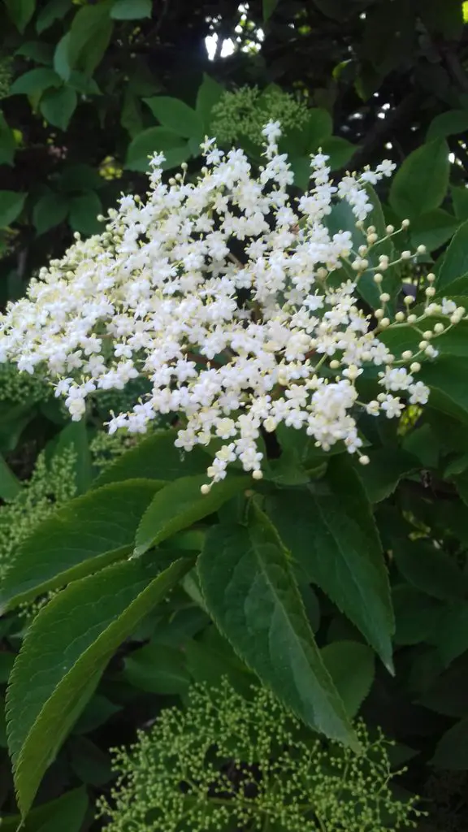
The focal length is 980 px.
The segment joining the green leaflet @ 74,660 and the spot at 294,410 has a length of 116 mm.
Seen from the camera, the green leaflet @ 74,660 lies at a depth of 340 mm.
Seen from the camera, of the spot at 227,675 and the spot at 249,201 the further one is the spot at 227,675.
The depth of the spot at 294,410 is 322 mm.
The spot at 227,675 and the spot at 249,201 are 208 mm apart.
